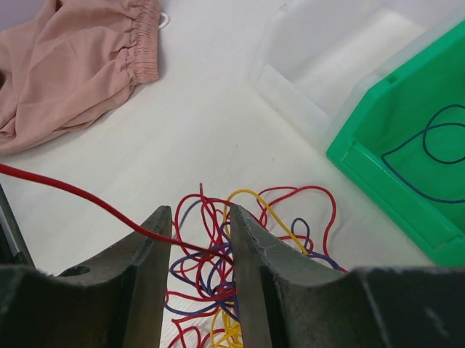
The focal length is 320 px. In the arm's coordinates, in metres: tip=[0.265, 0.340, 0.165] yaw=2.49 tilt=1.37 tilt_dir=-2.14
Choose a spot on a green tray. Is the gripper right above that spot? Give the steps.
Green tray: pixel (457, 231)
Going straight down, the gripper lands at: (262, 267)
Offset right in the image: about 0.134 m
Offset up in the image: about 0.005 m
Image right, in the arm's axes = (cos(yaw), sin(yaw)) = (cos(2.49), sin(2.49)) = (-0.795, 0.606)
Image up, in the arm's axes = (-sin(yaw), cos(yaw)) = (-0.606, -0.795)
Move = offset right * image right + offset up * image up = 0.134 * (-0.795, 0.606) + 0.005 * (-0.606, -0.795) = (-0.110, 0.077) m
Goal = tip + move = (0.265, 0.340) + (-0.110, 0.077) = (0.155, 0.417) m
Length of the move = sqrt((-0.110)^2 + 0.077^2) = 0.134 m
Lined up (within 0.02 m)? 0.134 >= 0.02, so no
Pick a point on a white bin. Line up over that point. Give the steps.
White bin: pixel (338, 43)
Going straight down, the gripper lands at: (262, 267)
Offset right in the image: about 0.104 m
Offset up in the image: about 0.229 m
Image right, in the arm's axes = (cos(yaw), sin(yaw)) = (cos(2.49), sin(2.49)) = (-0.795, 0.606)
Image up, in the arm's axes = (-sin(yaw), cos(yaw)) = (-0.606, -0.795)
Move = offset right * image right + offset up * image up = 0.104 * (-0.795, 0.606) + 0.229 * (-0.606, -0.795) = (-0.221, -0.119) m
Goal = tip + move = (0.265, 0.340) + (-0.221, -0.119) = (0.044, 0.221) m
Length of the move = sqrt((-0.221)^2 + (-0.119)^2) = 0.251 m
Lined up before the move (within 0.02 m)? 0.251 >= 0.02, so no
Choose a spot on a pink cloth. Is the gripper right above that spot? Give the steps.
Pink cloth: pixel (27, 90)
Going straight down, the gripper lands at: (262, 267)
Offset right in the image: about -0.304 m
Offset up in the image: about 0.255 m
Image right, in the arm's axes = (cos(yaw), sin(yaw)) = (cos(2.49), sin(2.49)) = (-0.795, 0.606)
Image up, in the arm's axes = (-sin(yaw), cos(yaw)) = (-0.606, -0.795)
Move = offset right * image right + offset up * image up = -0.304 * (-0.795, 0.606) + 0.255 * (-0.606, -0.795) = (0.087, -0.387) m
Goal = tip + move = (0.265, 0.340) + (0.087, -0.387) = (0.352, -0.047) m
Length of the move = sqrt(0.087^2 + (-0.387)^2) = 0.397 m
Lined up (within 0.02 m)? 0.397 >= 0.02, so no
